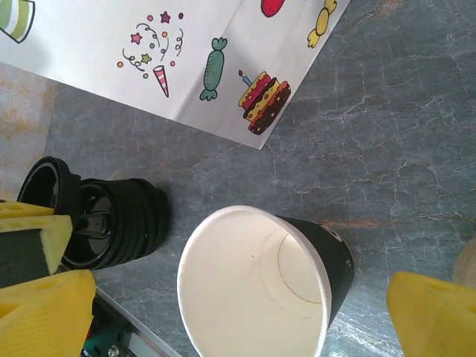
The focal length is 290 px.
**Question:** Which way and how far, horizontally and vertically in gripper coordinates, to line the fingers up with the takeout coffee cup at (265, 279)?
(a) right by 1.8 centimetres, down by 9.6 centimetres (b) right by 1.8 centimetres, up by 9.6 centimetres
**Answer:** a

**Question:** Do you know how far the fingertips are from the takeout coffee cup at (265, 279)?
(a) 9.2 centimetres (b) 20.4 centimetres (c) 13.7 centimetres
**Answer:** c

